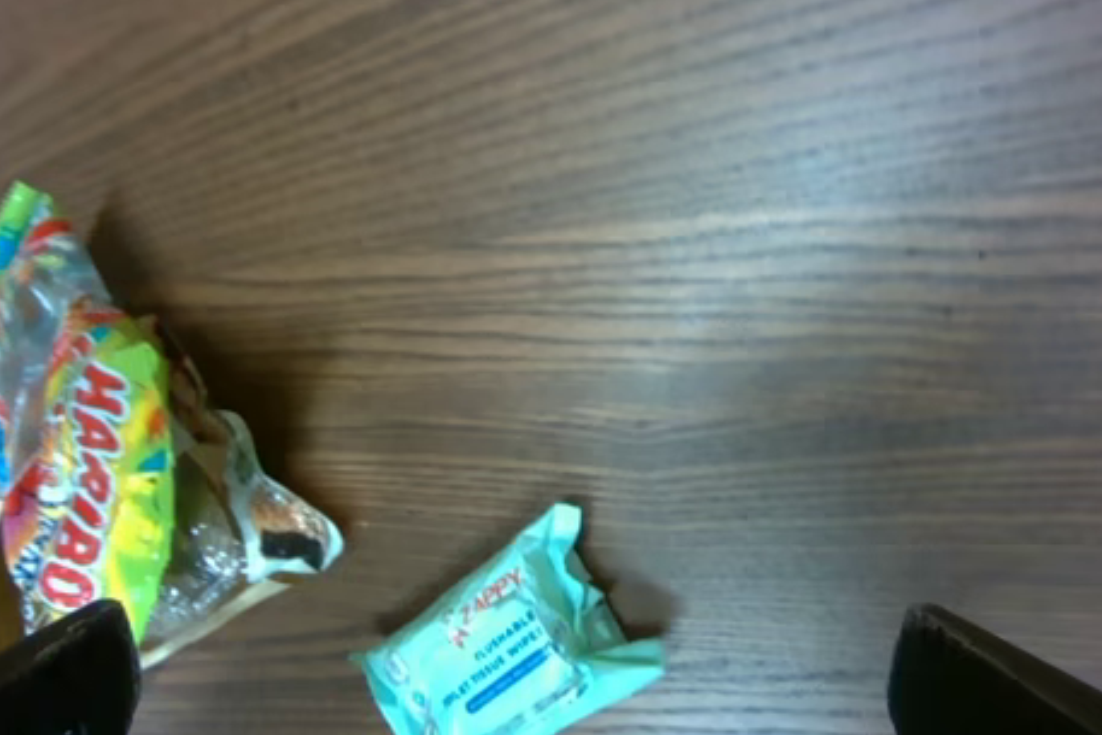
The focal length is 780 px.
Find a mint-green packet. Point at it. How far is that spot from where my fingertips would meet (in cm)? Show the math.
Where the fingertips would meet: at (506, 644), depth ≈ 9.5 cm
Mint-green packet: at (512, 661), depth ≈ 28.1 cm
Ahead = object depth - fingertip depth = 28.1 - 9.5 = 18.6 cm
Right of the fingertips ≈ 0.2 cm
Down from the fingertips ≈ 7.5 cm
Total distance = sqrt(ahead^2 + right^2 + down^2) = sqrt(18.6^2 + 0.2^2 + 7.5^2) = 20.1 cm
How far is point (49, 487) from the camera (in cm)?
30.9
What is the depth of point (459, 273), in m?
0.314
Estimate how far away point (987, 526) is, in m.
0.252
